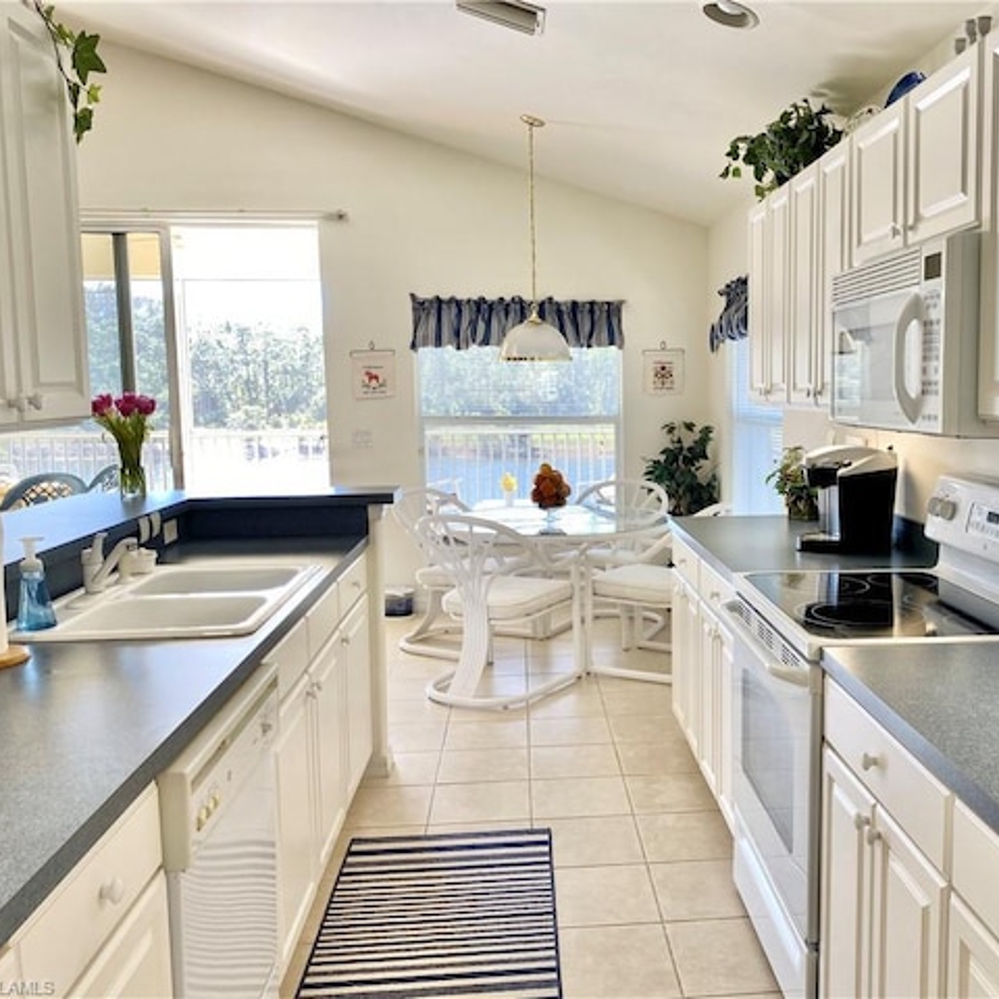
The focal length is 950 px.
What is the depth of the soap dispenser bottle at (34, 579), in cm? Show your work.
Endpoints: (36, 538), (36, 632)
Real size ≈ 19.6 cm
Size in pixels = 632 - 538 = 94 px
Depth = focal length · real size / size in pixels = 950 · 19.6 / 94 = 198.1 cm
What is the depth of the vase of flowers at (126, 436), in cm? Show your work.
Endpoints: (133, 391), (121, 493)
Real size ≈ 34.7 cm
Size in pixels = √((133 - 121)² + (493 - 391)²) = 103 px
Depth = focal length · real size / size in pixels = 950 · 34.7 / 103 = 320.0 cm
